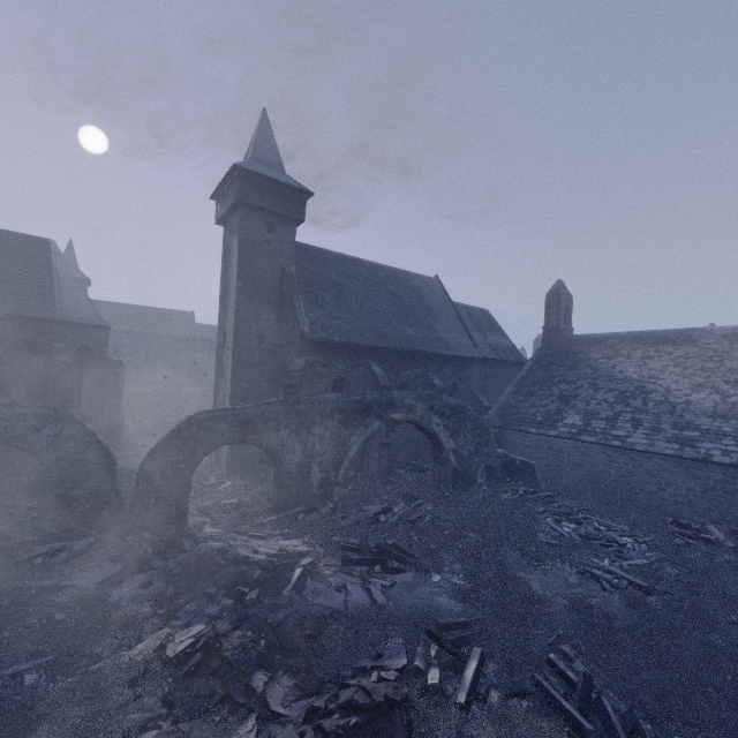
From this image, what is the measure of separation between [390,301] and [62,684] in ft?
68.6

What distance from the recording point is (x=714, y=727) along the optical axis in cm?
589

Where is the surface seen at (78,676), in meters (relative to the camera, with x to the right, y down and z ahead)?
(-4.87, 5.16, 6.20)

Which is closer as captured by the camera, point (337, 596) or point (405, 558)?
point (337, 596)

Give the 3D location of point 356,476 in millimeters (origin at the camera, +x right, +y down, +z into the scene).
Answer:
(-487, 4333, 14828)

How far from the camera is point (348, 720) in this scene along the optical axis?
503 centimetres

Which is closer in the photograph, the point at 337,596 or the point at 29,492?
the point at 337,596

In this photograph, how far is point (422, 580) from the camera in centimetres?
991

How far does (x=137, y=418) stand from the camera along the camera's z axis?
33.1 m

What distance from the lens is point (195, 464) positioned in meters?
11.7

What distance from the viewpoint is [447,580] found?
10.0m

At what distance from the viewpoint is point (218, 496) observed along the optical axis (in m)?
15.1

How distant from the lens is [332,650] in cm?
687

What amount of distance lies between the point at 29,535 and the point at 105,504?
1922mm

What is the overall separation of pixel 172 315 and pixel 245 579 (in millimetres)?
50596

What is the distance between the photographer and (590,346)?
2389 cm

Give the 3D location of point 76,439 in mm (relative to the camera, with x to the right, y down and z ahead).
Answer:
(-8795, 2134, 11102)

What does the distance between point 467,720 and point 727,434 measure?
16497mm

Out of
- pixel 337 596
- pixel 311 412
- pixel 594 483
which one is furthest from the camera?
pixel 594 483

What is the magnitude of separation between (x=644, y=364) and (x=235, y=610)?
2256 cm

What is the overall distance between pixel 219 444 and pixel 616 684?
36.8 ft

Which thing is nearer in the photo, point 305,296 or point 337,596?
point 337,596

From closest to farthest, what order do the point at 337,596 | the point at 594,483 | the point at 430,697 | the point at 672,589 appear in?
the point at 430,697, the point at 337,596, the point at 672,589, the point at 594,483
